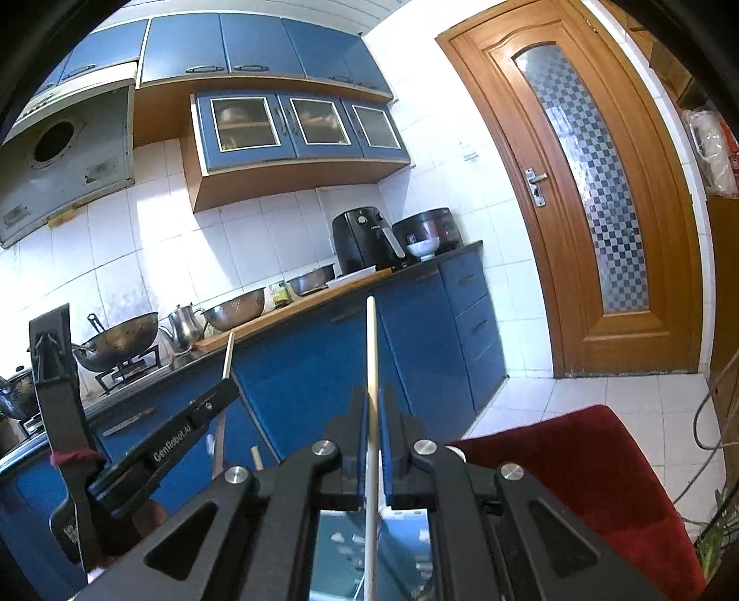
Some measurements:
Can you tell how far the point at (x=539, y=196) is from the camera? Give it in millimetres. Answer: About 1032 millimeters
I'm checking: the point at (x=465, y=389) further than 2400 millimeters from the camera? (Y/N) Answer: N
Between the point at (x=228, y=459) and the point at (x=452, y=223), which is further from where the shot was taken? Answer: The point at (x=452, y=223)
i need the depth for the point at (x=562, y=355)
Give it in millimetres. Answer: About 1221 millimeters
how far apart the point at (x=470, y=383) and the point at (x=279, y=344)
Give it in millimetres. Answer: About 918 millimeters
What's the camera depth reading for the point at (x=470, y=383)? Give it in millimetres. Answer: About 1234 millimeters
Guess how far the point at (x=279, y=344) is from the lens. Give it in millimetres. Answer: About 669 millimeters
